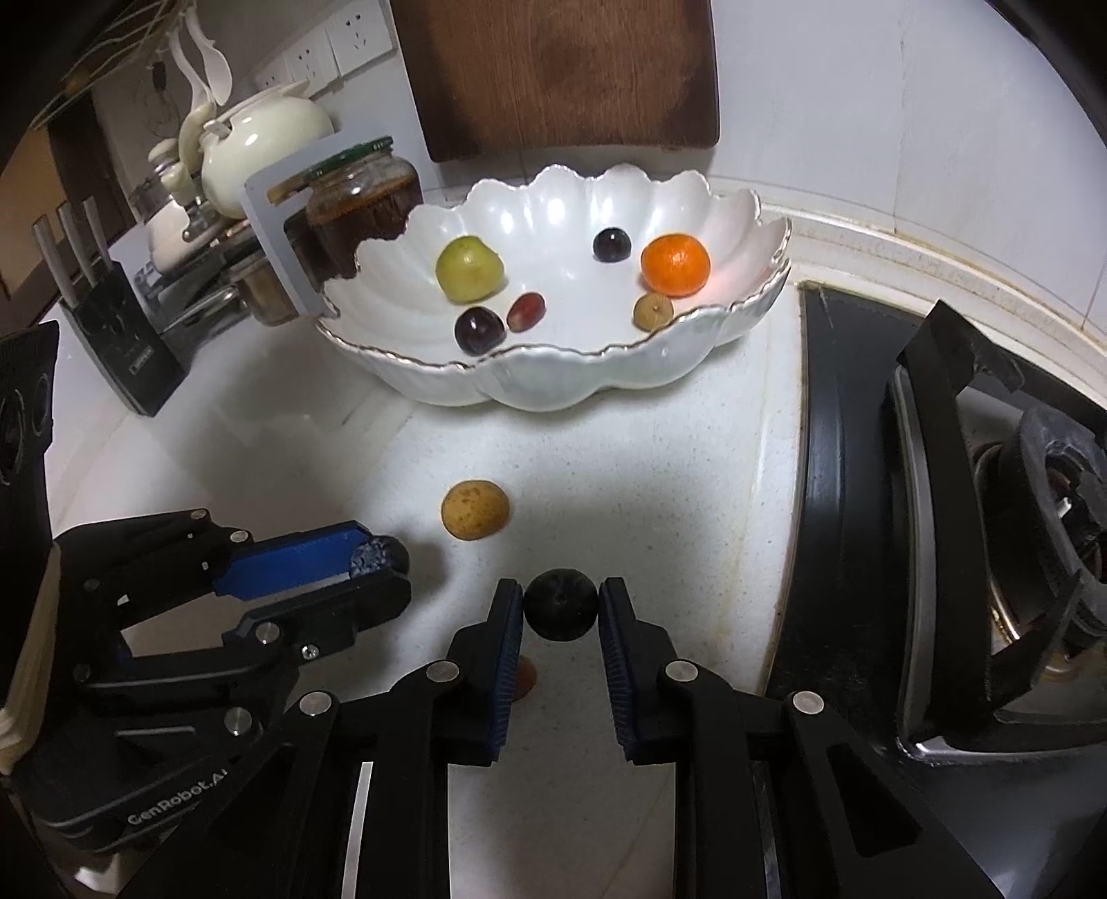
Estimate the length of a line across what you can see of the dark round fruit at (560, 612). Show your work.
Physical span ~ 2.2 cm
Opposite edges: (560, 568), (560, 642)
Span in the image = 642 - 568 = 74 px
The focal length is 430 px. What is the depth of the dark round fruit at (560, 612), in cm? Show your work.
Depth = focal length * physical span / span in the image = 430 * 2.2 / 74 = 12.8 cm
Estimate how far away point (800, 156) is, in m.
0.224
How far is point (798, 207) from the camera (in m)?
0.261
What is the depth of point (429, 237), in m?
0.293
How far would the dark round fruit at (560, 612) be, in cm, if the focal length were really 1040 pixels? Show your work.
Depth = focal length * physical span / span in the image = 1040 * 2.2 / 74 = 30.9 cm
